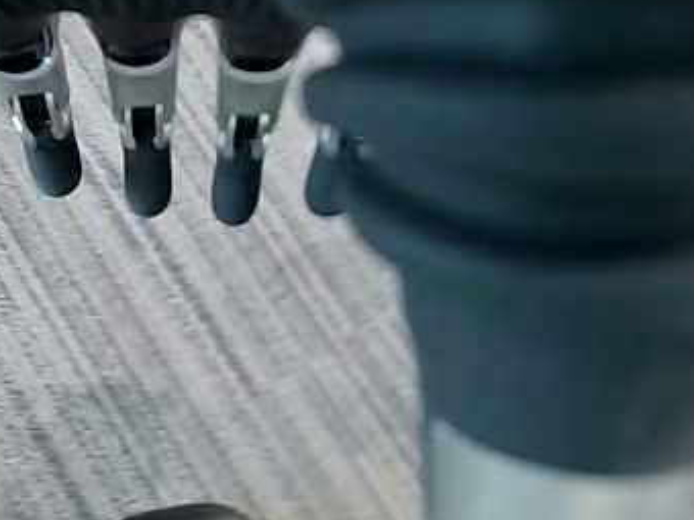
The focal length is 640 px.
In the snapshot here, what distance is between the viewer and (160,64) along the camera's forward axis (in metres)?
0.152

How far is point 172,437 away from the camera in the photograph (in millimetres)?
425

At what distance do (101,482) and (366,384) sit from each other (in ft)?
0.660

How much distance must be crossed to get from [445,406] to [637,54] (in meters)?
0.036

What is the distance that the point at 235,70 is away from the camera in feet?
0.454

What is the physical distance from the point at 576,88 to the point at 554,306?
0.056 ft

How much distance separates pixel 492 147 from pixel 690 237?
1.6 centimetres

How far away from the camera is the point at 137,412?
0.423 meters

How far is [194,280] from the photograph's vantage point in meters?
0.461

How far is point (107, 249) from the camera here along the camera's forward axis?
1.474 feet

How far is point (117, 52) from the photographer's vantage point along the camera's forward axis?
0.434 feet

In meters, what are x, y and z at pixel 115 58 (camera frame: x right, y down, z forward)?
(-0.052, -0.045, 0.139)

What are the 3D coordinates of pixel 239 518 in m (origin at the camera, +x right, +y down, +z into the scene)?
(-0.072, 0.174, 0.410)

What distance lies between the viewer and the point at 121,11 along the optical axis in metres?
0.087

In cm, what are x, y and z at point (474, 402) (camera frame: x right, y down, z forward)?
(1.2, 1.4, 6.3)

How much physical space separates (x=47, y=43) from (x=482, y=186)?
0.117 metres

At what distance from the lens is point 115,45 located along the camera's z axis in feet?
0.403
